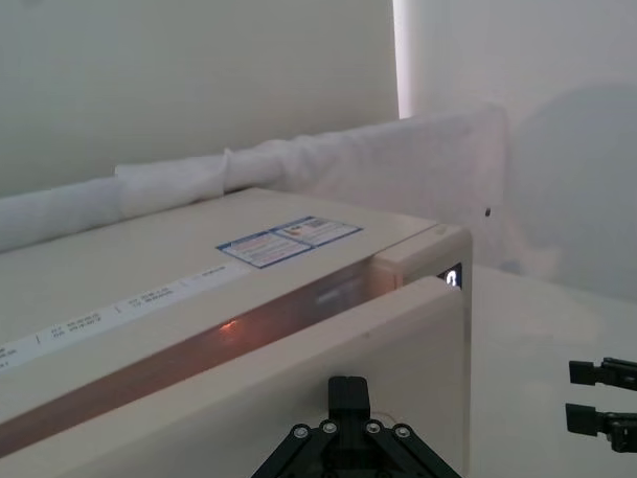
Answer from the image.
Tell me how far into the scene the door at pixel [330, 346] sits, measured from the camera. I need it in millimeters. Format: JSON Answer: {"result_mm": 173}
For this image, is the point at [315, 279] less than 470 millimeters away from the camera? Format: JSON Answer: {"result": true}
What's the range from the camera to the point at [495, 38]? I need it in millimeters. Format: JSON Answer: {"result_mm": 807}
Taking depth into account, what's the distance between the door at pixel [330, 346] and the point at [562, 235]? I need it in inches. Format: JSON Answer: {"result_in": 32.8}
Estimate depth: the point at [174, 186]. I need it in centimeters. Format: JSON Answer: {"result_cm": 43.9}
